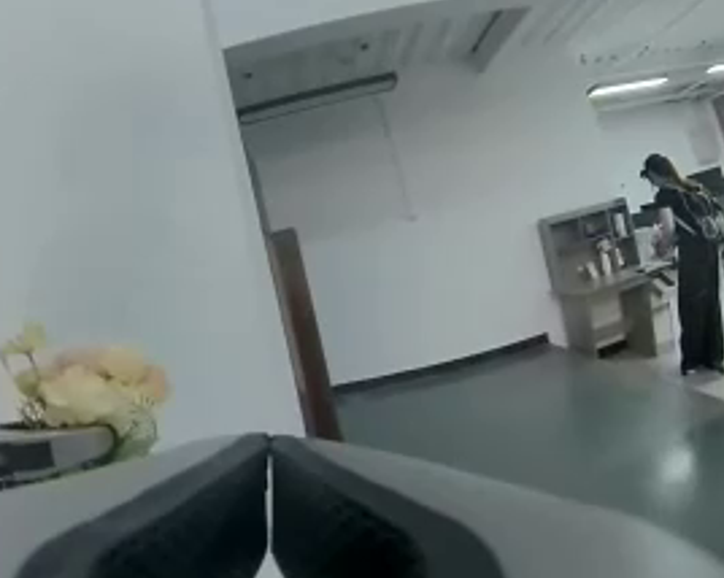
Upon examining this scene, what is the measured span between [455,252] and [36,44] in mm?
3260

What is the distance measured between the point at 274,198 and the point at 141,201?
288.7cm

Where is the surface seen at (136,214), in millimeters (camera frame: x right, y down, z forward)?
(-302, -97, 485)

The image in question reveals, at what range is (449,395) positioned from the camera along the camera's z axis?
2993 millimetres

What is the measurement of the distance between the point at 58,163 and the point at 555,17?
387.1 cm

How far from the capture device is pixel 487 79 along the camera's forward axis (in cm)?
337.1

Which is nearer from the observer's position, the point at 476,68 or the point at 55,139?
the point at 55,139

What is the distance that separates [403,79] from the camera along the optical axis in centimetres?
331.3

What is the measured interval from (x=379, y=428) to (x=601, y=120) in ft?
13.202

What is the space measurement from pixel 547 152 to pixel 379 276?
72.59 inches

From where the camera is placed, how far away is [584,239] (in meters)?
3.406

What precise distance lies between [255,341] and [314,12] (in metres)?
2.170

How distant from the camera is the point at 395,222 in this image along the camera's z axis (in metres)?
3.381

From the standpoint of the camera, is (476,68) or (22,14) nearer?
(22,14)

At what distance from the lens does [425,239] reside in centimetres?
341.1

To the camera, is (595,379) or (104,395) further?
(595,379)

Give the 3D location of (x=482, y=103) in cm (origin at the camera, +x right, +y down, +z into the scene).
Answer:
(110.1, -157.5, 337.8)

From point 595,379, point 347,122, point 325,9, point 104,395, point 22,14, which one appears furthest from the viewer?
point 347,122

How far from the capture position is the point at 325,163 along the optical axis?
3.296m

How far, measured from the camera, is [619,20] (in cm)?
315.1

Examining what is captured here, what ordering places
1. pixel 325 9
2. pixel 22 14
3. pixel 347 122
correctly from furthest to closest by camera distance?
pixel 347 122, pixel 325 9, pixel 22 14

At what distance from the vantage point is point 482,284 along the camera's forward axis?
3.475 metres

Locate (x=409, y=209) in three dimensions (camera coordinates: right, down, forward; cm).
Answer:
(40.2, -65.3, 338.5)
